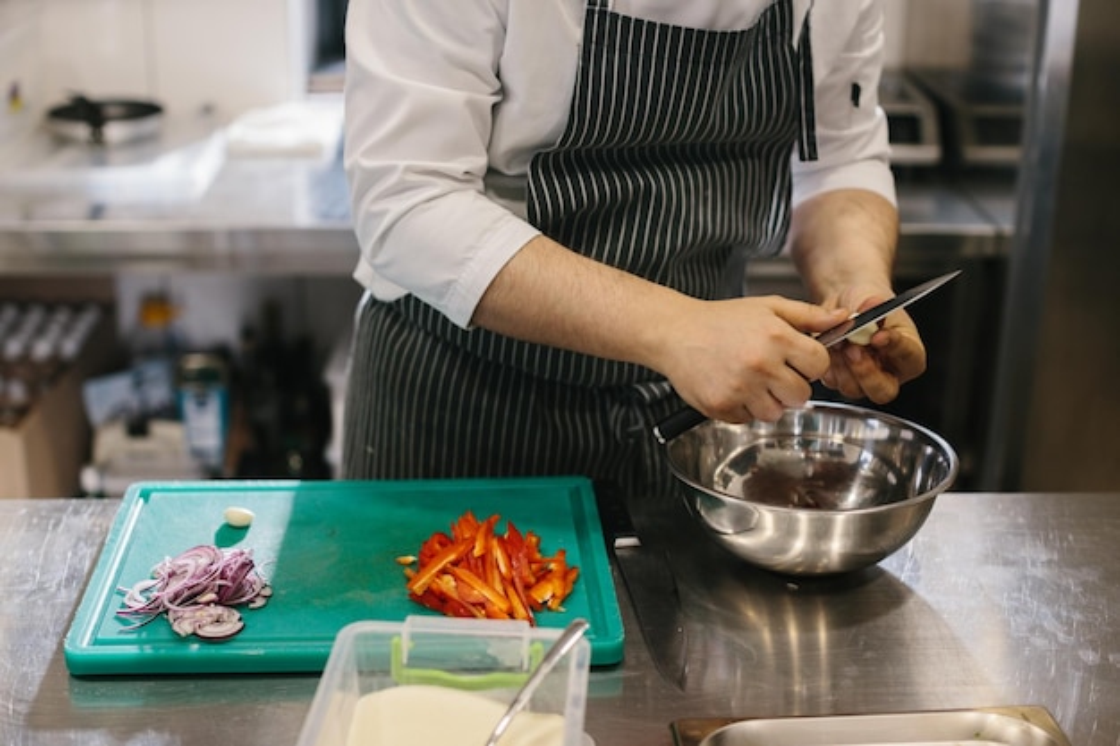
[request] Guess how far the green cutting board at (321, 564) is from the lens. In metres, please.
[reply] 1.8 metres
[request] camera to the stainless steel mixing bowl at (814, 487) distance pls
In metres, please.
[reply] 1.9 metres
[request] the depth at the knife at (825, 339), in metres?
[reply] 1.8 metres
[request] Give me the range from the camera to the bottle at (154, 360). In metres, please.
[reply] 3.3 metres
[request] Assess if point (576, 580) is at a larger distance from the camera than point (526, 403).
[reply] no
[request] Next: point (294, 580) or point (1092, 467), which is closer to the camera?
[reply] point (294, 580)
